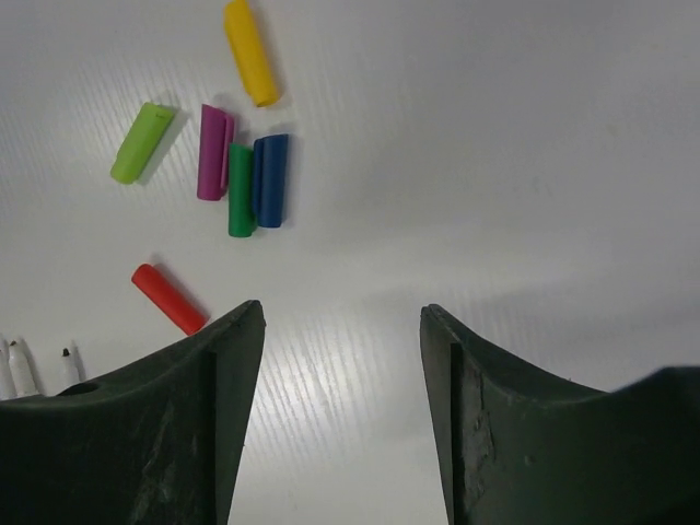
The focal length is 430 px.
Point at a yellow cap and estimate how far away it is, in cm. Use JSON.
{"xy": [238, 22], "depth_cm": 17.7}
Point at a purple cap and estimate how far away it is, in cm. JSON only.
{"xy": [217, 123], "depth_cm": 18.7}
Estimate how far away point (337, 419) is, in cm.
21.7
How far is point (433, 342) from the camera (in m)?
0.118
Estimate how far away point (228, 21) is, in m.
0.178
